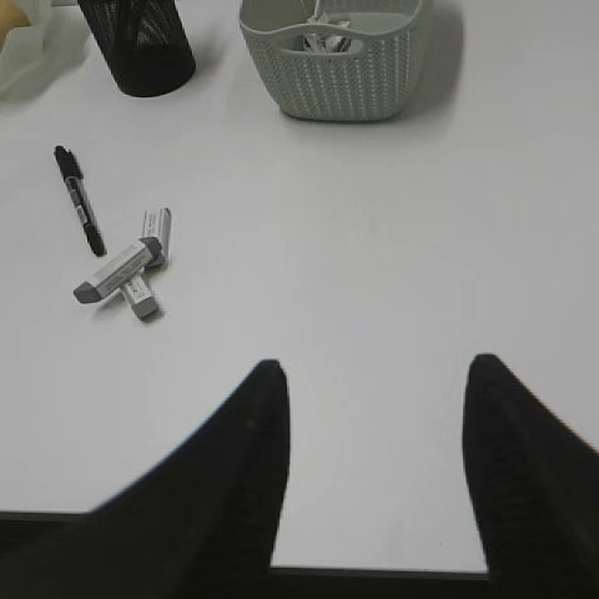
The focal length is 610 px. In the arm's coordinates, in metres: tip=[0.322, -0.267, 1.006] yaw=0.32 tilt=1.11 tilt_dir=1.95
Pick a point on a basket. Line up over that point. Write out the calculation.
Basket: pixel (366, 81)
Spot straight below the gripper: below the picture
Gap right in the picture ≈ -0.022 m
Gap up in the picture ≈ 0.372 m
Picture right, in the arm's axes = (cos(yaw), sin(yaw)) = (cos(0.32), sin(0.32)) = (0.949, 0.315)
Picture up, in the arm's axes = (-sin(yaw), cos(yaw)) = (-0.315, 0.949)
Move = gap right * picture right + gap up * picture up = -0.022 * (0.949, 0.315) + 0.372 * (-0.315, 0.949) = (-0.138, 0.346) m
New position = tip + move = (0.322, -0.267) + (-0.138, 0.346) = (0.184, 0.079) m
Distance to move = sqrt((-0.138)^2 + 0.346^2) = 0.373 m
Lined up before moving (within 0.02 m)? 0.373 >= 0.02, so no
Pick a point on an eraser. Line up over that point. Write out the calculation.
Eraser: pixel (145, 250)
Spot straight below the gripper: below the picture
Gap right in the picture ≈ -0.180 m
Gap up in the picture ≈ 0.230 m
Picture right, in the arm's axes = (cos(yaw), sin(yaw)) = (cos(0.32), sin(0.32)) = (0.949, 0.315)
Picture up, in the arm's axes = (-sin(yaw), cos(yaw)) = (-0.315, 0.949)
Move = gap right * picture right + gap up * picture up = -0.180 * (0.949, 0.315) + 0.230 * (-0.315, 0.949) = (-0.243, 0.162) m
New position = tip + move = (0.322, -0.267) + (-0.243, 0.162) = (0.079, -0.105) m
Distance to move = sqrt((-0.243)^2 + 0.162^2) = 0.292 m
Lined up before moving (within 0.02 m)? 0.292 >= 0.02, so no
